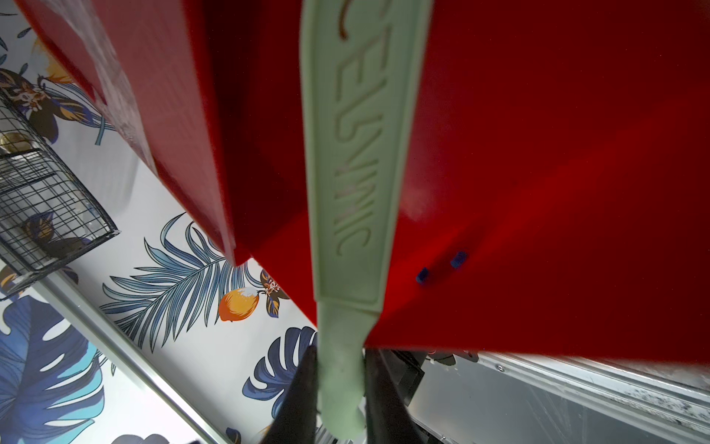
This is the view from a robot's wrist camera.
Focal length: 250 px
Query: When you look at this picture and think about how far things are from the camera, which would you say is nearer, point (191, 232) or point (554, 401)?
Options: point (191, 232) | point (554, 401)
Result: point (554, 401)
Query: Looking at this photo, would you say point (106, 160) is nearer to the camera than point (378, 372)?
Options: Yes | No
Result: No
Query: So how far away from us is point (72, 127) in this picture?
Options: 23 centimetres | 120 centimetres | 69 centimetres | 39 centimetres
Result: 39 centimetres
Query: Work out how far point (246, 313) is from the camera's viewpoint.
Options: 28 centimetres | 56 centimetres
Result: 56 centimetres
Query: the depth at point (629, 407)?
Options: 29 centimetres | 96 centimetres | 44 centimetres | 65 centimetres
Result: 29 centimetres
Query: How far is it from point (554, 401) over to point (629, 407)?
Options: 14 centimetres | 23 centimetres | 8 centimetres | 5 centimetres
Result: 8 centimetres
Query: Roughly how far is point (191, 232) from point (72, 127) in the actual scene?
Options: 24 centimetres | 53 centimetres | 11 centimetres
Result: 24 centimetres
